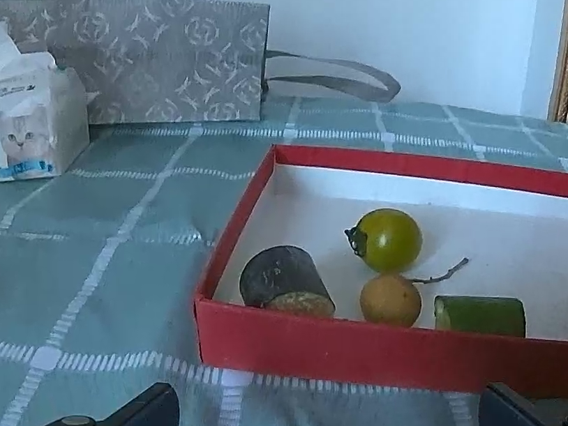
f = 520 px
How wide should I open the fingers to get around the green tomato at <387, 239>, in millimetres?
It's about 34 millimeters across.

Which is further into the scene, the brown fruit at <391, 299> or the grey paper bag at <146, 56>?
The more distant is the grey paper bag.

The green tomato at <387, 239> and the tissue box at <22, 126>: which one is nearer to the camera?
The green tomato is closest.

